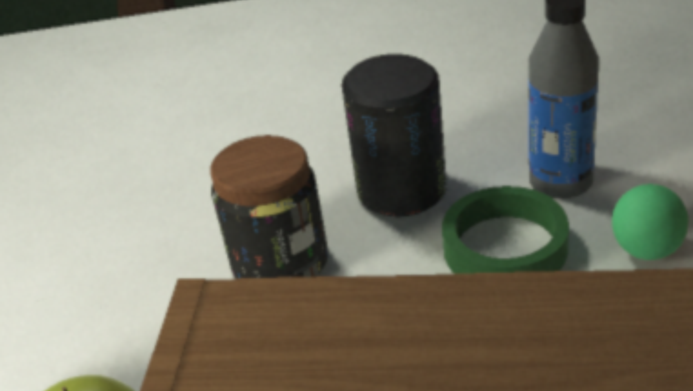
### How far apart, point to point, are the jar at pixel <268, 208> and the can at pixel <395, 133>, in cm? Format: JSON
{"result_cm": 11.6}

### Checking: how far is the spot at pixel <215, 306> from my camera right now, in cm? Format: JSON
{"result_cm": 48.2}

### Tell me how far it is between the spot at pixel <561, 39> and the spot at pixel <548, 231>. Use cm. Format: JSON
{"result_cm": 14.9}

### Please report the distance between the lens and the spot at pixel <561, 39>. Use cm. Format: JSON
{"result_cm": 73.8}

### Is the bottle at pixel <562, 99> out past 40 cm from the camera? Format: JSON
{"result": true}

### I'd like the distance from the camera to the jar at pixel <268, 208>. Use cm. Format: JSON
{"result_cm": 71.6}

